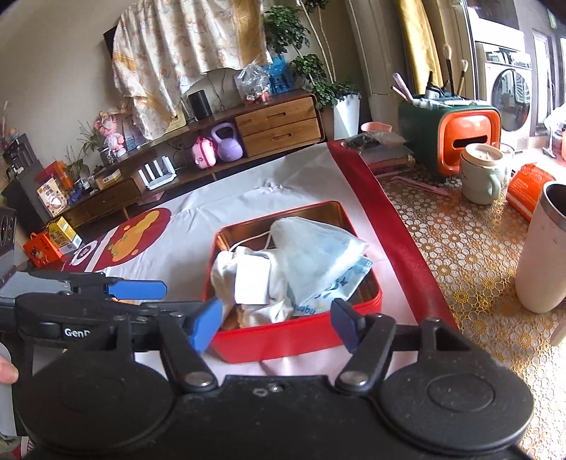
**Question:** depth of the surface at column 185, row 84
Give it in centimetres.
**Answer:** Approximately 147.3 centimetres

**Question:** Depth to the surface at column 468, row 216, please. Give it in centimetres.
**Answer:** Approximately 34.0 centimetres

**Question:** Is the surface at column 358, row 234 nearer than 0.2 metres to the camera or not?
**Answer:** No

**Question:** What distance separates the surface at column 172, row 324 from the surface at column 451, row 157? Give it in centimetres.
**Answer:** Approximately 49.2 centimetres

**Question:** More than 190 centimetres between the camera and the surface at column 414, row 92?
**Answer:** No

